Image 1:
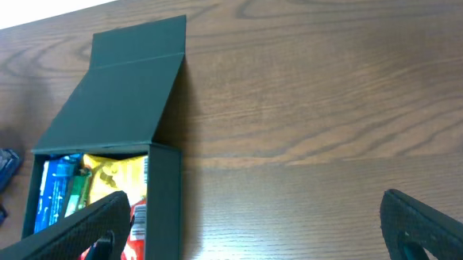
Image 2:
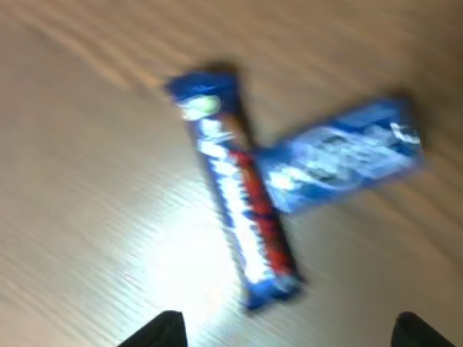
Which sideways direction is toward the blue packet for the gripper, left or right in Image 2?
Right.
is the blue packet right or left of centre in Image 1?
Left.
